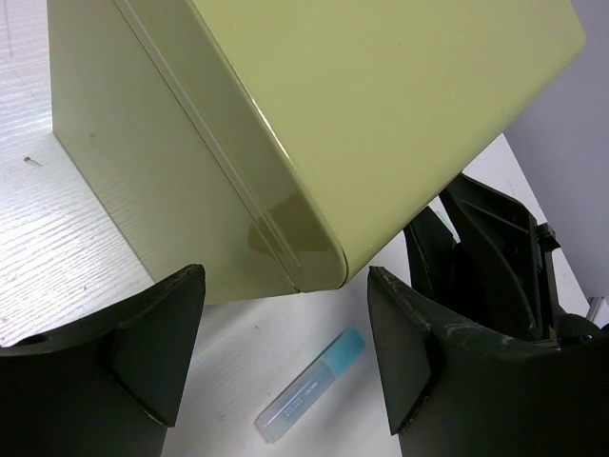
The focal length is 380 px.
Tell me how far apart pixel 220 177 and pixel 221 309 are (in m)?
0.189

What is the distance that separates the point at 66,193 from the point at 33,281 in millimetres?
61

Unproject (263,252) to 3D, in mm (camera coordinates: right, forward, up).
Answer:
(-12, 132, -7)

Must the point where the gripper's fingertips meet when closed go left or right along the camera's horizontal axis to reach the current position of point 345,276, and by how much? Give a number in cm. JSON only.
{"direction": "right", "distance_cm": 1.9}

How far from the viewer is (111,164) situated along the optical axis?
20.1 cm

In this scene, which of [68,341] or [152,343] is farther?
[152,343]

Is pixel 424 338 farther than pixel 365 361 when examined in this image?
No

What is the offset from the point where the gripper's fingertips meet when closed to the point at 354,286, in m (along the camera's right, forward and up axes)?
(0.062, 0.219, -0.036)

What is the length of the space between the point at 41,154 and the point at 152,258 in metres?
0.105

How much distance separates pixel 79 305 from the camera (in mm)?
244

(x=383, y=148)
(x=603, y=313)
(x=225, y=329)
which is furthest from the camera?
(x=603, y=313)

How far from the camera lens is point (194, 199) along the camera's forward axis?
0.149 metres

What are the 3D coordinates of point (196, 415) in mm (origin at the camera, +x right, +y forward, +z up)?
(-73, 268, -132)

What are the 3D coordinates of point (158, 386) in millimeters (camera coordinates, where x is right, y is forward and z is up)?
(-38, 102, -42)

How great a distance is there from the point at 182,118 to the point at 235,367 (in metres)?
0.220

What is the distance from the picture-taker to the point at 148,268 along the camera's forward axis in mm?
261

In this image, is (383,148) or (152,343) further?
(383,148)

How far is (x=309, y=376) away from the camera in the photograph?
0.309m

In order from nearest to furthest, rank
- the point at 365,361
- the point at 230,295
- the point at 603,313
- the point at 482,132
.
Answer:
the point at 482,132 < the point at 230,295 < the point at 365,361 < the point at 603,313

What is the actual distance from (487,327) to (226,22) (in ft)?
0.648

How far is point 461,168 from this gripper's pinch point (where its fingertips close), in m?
0.084

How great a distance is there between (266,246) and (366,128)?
0.050 m

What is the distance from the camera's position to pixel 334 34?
0.385 ft

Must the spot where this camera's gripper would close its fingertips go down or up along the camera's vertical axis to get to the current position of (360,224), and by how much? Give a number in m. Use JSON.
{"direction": "up", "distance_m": 0.019}

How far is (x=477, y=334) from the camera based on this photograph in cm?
8.0

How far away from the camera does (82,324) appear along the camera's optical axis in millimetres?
86

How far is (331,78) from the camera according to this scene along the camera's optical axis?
11.3cm
